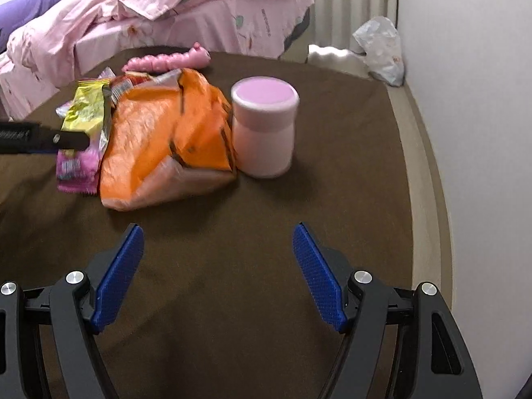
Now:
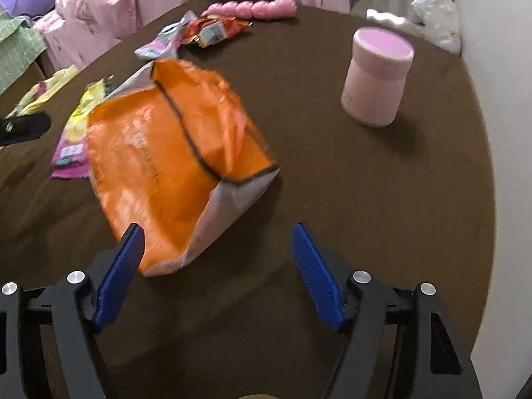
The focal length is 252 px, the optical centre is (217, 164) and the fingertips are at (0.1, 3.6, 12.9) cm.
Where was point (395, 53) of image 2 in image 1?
[275, 103]
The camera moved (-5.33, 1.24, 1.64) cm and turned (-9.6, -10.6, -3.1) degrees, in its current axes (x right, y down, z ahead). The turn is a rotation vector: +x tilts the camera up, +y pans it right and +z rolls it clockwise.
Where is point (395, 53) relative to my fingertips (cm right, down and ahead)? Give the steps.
Match in image 1: (275, 103)
Lens distortion: too large to triangulate
Estimated depth ≈ 12.8 cm
Right of the camera ≈ 12.2 cm
Down from the camera ≈ -7.6 cm
Offset = (right, down, depth) - fingertips = (12.2, -7.6, 12.8) - (0.1, 3.6, 12.9) = (12.1, -11.2, -0.1) cm
If I closed now, would that point be between the fingertips? no
